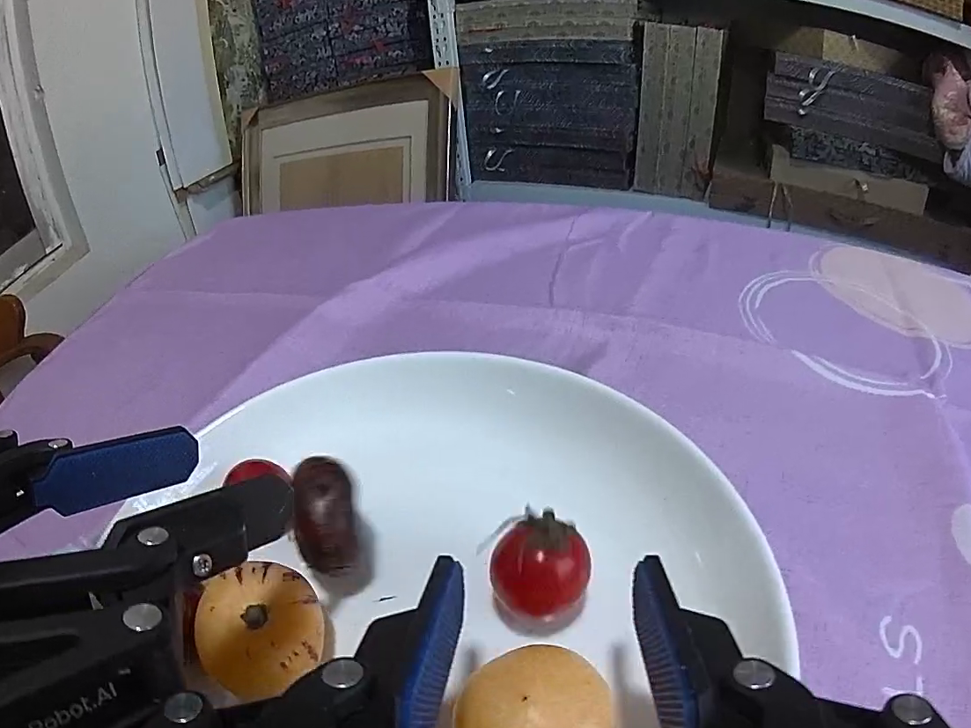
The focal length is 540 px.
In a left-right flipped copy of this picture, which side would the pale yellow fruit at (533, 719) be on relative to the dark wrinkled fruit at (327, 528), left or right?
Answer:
Left.
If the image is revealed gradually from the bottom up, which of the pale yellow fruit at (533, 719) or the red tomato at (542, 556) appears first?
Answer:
The pale yellow fruit.
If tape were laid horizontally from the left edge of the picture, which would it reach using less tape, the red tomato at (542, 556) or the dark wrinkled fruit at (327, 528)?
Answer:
The dark wrinkled fruit.
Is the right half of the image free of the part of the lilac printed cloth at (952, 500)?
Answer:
No.
